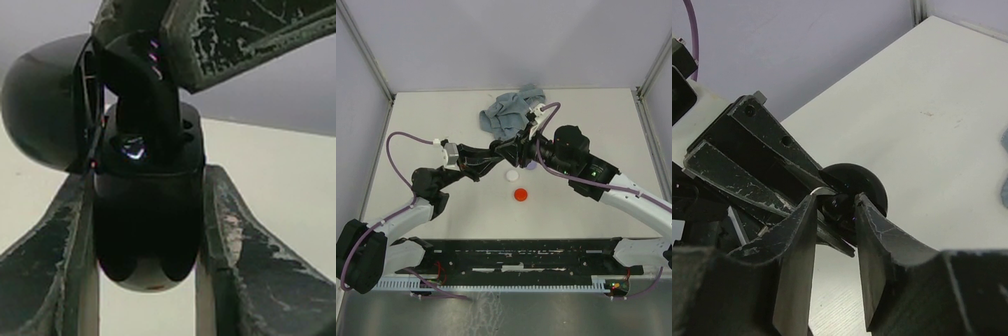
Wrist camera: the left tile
less depth (pixel (x=176, y=224) vs pixel (x=33, y=272)): Pixel (x=33, y=272)
camera depth of pixel (x=181, y=245): 124 mm
farther object (pixel (x=240, y=123) | pixel (x=30, y=238)): Pixel (x=240, y=123)
pixel (x=174, y=24) depth from viewpoint: 112 mm
